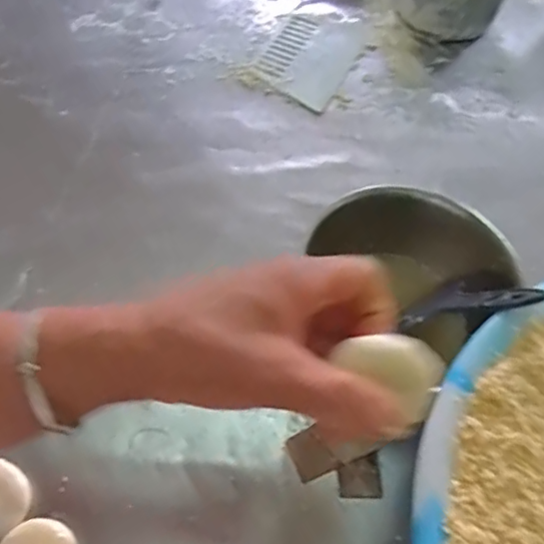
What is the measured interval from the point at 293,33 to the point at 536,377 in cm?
51.7

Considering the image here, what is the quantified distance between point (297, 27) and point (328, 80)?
0.333 ft

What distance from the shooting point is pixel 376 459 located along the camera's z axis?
0.48 metres

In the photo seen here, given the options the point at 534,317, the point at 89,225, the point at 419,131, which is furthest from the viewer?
the point at 419,131

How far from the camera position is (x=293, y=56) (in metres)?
0.69

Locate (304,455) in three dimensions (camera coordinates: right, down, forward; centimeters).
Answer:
(2.4, 14.5, 47.4)

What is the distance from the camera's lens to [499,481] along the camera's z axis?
0.35 meters

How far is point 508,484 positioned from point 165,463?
0.828ft

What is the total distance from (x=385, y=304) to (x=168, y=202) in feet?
1.13

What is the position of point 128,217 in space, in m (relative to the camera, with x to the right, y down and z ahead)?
(-0.148, -0.056, 0.570)

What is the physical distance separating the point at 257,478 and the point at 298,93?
1.407 feet

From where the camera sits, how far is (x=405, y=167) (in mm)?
622

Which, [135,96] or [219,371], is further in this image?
[135,96]

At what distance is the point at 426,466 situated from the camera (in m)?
0.35

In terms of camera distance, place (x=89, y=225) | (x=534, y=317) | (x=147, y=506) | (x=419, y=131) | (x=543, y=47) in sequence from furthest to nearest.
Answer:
(x=543, y=47)
(x=419, y=131)
(x=89, y=225)
(x=147, y=506)
(x=534, y=317)

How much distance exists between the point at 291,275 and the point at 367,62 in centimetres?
50.1

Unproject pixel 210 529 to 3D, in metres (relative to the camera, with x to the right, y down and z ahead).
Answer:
(-0.047, 0.193, 0.447)

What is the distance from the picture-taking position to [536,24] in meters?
0.73

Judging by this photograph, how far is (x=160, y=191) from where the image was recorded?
585 millimetres

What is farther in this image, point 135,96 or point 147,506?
point 135,96

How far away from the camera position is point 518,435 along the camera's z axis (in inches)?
14.04

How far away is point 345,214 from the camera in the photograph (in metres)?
0.49

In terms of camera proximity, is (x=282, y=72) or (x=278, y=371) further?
(x=282, y=72)
